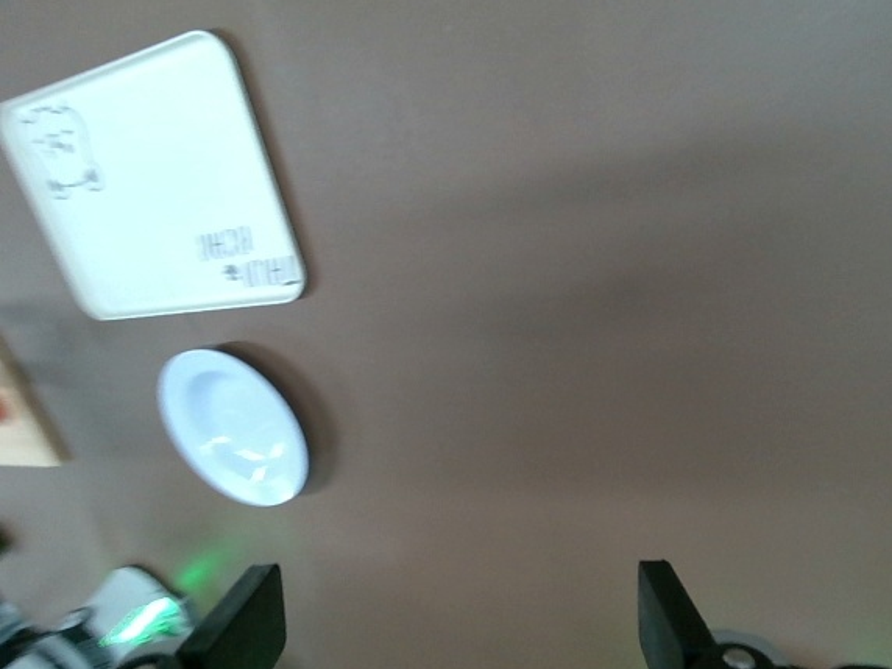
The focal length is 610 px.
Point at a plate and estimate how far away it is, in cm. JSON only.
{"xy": [234, 428], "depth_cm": 77.8}
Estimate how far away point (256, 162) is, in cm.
59.2
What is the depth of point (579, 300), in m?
0.52
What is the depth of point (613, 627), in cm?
66.4
